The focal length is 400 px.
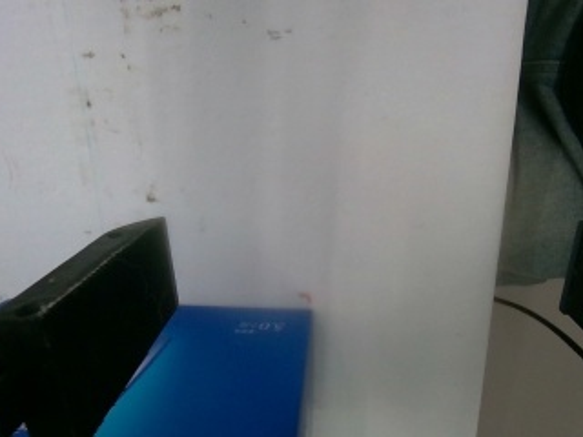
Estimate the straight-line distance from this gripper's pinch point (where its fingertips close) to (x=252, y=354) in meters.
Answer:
0.174

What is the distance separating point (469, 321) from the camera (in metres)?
0.299

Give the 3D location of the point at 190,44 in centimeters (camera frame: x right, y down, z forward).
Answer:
(-6.6, -11.5, 26.7)

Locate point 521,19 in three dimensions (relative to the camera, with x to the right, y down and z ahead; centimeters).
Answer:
(14.8, -12.8, 24.0)

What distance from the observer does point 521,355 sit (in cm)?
102.6

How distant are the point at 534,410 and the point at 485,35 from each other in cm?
121.9

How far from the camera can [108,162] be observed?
296 mm

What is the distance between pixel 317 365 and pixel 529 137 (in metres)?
0.281

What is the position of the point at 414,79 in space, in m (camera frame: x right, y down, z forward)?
(0.082, -0.093, 0.257)

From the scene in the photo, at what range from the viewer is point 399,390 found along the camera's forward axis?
0.321 metres

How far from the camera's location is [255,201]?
0.956 ft

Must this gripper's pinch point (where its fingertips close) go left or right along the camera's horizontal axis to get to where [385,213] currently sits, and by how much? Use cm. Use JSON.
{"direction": "right", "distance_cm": 4.8}

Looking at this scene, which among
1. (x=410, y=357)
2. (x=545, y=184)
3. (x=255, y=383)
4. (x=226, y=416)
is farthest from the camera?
(x=545, y=184)

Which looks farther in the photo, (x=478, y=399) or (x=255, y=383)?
(x=478, y=399)

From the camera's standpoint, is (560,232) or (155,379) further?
(560,232)

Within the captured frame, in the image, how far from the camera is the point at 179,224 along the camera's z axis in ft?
0.993

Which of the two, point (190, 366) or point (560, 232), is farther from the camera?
point (560, 232)

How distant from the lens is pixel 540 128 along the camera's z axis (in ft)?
1.136

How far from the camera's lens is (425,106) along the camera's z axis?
260mm

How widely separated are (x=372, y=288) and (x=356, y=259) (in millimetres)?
27

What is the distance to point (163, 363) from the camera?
0.831ft

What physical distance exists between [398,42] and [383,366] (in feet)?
0.804

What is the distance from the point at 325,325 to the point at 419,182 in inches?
5.23

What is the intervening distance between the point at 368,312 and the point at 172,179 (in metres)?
0.178

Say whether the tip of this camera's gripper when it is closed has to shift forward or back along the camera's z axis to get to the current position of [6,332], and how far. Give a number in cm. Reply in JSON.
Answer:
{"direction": "back", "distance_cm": 5.1}

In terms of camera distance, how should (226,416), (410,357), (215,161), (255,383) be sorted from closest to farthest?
(226,416), (255,383), (215,161), (410,357)

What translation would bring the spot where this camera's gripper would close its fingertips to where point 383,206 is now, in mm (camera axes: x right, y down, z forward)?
(47, -16, 170)
